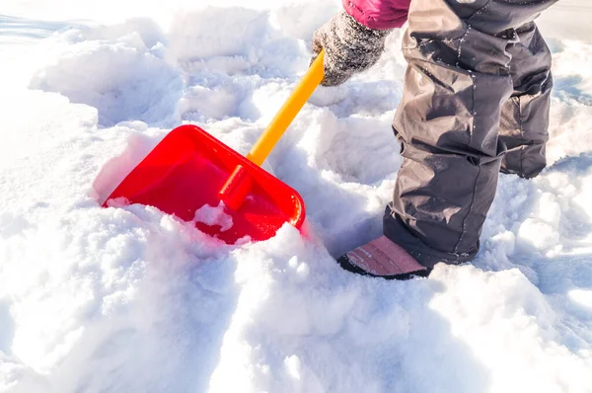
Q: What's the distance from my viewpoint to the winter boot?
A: 881 mm
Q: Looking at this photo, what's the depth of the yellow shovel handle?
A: 963 mm
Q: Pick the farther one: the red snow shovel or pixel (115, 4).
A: Pixel (115, 4)
